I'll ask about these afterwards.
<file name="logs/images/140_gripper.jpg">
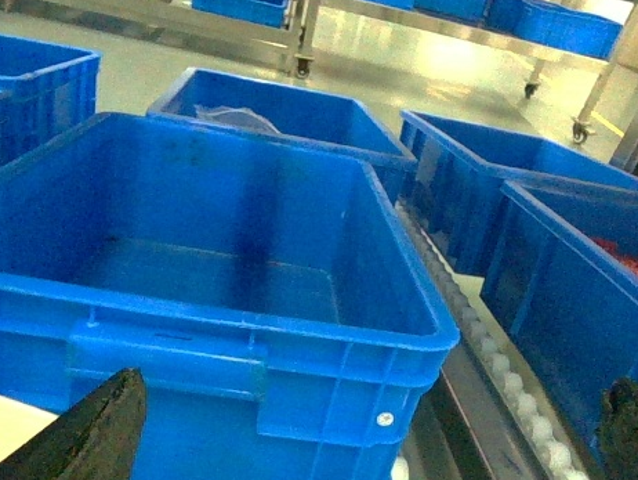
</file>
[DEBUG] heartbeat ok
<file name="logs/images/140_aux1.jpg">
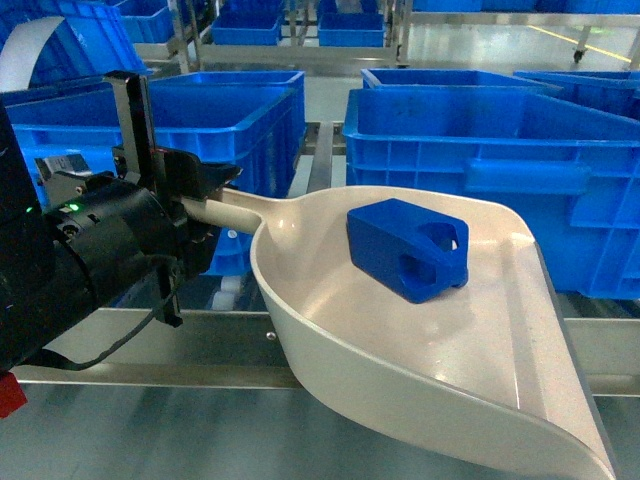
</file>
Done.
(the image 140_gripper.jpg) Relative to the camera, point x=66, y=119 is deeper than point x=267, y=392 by 23.6 in.
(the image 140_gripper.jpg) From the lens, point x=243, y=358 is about 11.3 in away.
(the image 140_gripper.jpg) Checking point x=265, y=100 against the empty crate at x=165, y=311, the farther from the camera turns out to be point x=265, y=100.
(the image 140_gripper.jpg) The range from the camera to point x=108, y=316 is 11.1 in.
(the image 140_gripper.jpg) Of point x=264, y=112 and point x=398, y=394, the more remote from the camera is point x=264, y=112.
